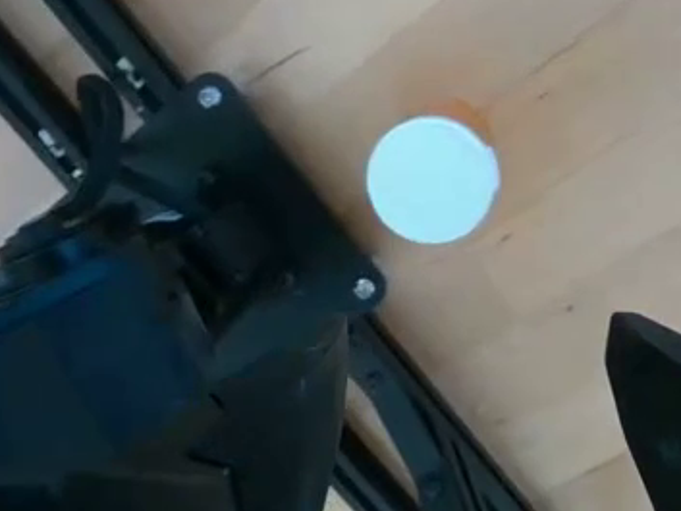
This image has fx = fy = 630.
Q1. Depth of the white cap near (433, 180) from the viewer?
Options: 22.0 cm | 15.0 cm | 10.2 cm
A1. 22.0 cm

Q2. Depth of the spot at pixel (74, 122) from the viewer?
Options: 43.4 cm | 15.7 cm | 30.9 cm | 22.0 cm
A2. 30.9 cm

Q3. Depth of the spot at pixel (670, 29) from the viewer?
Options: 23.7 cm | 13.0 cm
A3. 23.7 cm

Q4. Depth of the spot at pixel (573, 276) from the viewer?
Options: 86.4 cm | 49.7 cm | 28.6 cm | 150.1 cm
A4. 28.6 cm

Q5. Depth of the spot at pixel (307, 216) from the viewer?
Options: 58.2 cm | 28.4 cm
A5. 28.4 cm

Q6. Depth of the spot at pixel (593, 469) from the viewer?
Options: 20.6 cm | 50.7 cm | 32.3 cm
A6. 32.3 cm

